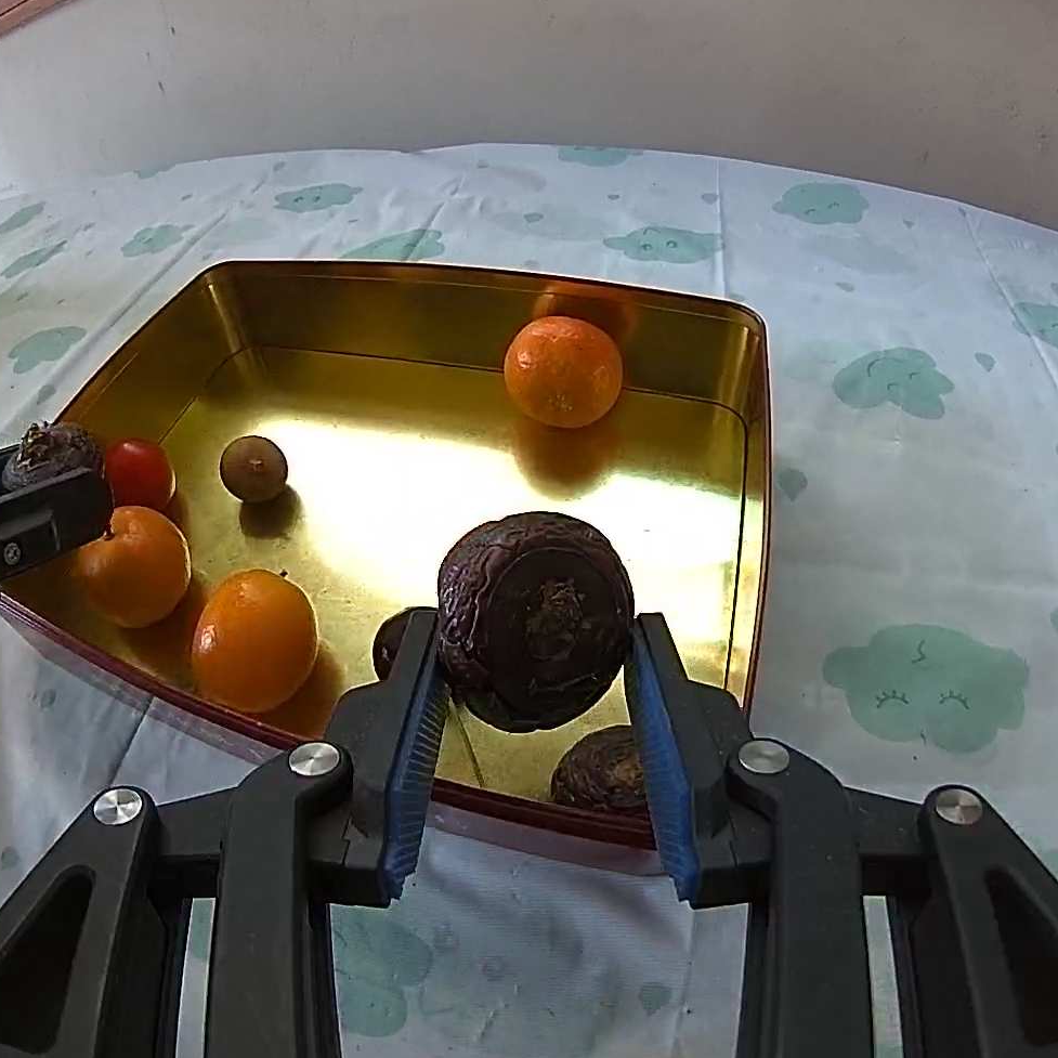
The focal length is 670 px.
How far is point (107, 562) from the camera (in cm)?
17.5
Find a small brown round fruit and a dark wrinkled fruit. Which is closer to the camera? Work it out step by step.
Small brown round fruit: pixel (253, 467), depth ≈ 21.7 cm
Dark wrinkled fruit: pixel (536, 604), depth ≈ 10.7 cm
Comparison: 10.7 < 21.7
Closer to the camera: dark wrinkled fruit
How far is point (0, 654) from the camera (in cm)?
18.4
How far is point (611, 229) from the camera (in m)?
0.36
